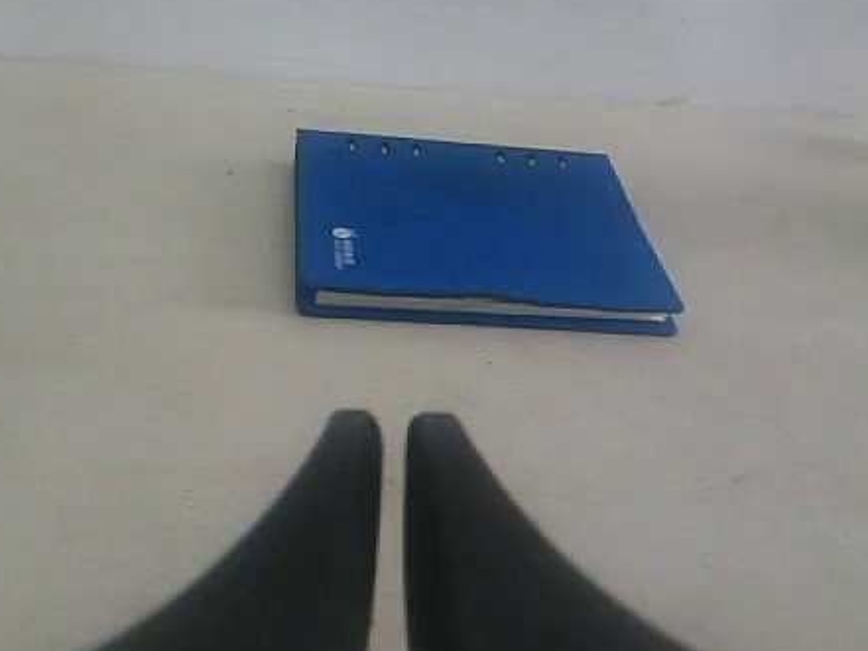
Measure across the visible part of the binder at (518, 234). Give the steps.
Physical size ≈ 19.4 cm
Edge pixels: (295, 222), (649, 241)
Size in pixels = √((649 - 295)² + (241 - 222)²) = 355 px
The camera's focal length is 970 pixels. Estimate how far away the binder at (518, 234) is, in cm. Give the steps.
Depth = focal length · physical size / size in pixels = 970 · 19.4 / 355 = 53.0 cm
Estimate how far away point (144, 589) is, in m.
0.325
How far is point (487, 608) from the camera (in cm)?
7.3
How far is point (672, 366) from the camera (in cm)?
47.2
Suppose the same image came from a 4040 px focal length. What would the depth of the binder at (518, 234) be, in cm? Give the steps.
Depth = focal length · physical size / size in pixels = 4040 · 19.4 / 355 = 220.8 cm
